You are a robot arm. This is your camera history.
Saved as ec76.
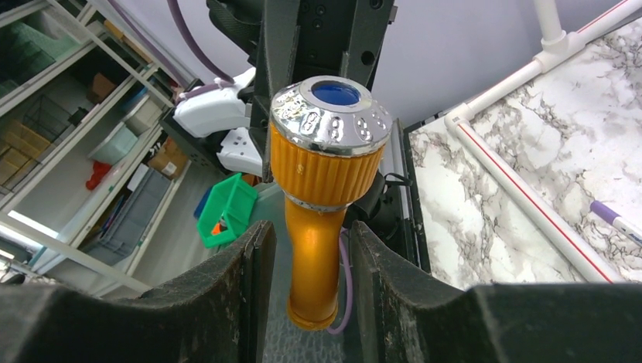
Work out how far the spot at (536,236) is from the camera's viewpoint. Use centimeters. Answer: About 40.6 cm
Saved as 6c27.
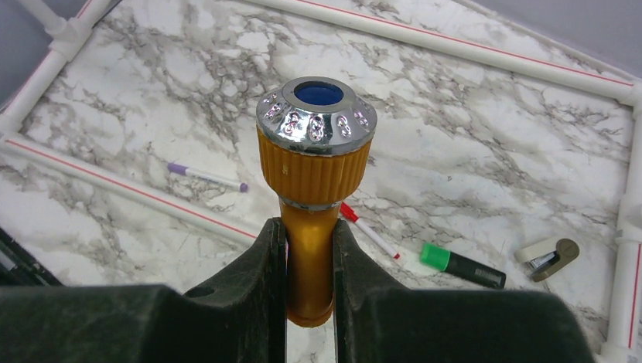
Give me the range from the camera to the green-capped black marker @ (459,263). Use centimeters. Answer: About 41.0 cm
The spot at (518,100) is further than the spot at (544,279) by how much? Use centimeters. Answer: About 10.2 cm
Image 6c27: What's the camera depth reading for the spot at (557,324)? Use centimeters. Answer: About 3.2 cm
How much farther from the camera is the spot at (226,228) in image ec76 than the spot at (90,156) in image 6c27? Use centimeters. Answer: 35.6 cm
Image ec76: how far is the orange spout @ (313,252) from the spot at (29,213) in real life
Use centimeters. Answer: About 245.0 cm
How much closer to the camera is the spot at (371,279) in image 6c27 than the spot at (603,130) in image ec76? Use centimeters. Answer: 35.3 cm
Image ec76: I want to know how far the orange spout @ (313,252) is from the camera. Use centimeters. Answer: About 12.2 cm
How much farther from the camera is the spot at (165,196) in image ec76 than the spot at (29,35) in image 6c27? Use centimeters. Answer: 164.6 cm
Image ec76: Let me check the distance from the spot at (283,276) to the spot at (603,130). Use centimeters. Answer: About 56.4 cm
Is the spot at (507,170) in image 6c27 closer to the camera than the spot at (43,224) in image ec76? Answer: Yes
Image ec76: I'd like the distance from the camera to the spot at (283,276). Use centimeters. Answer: About 66.3 cm
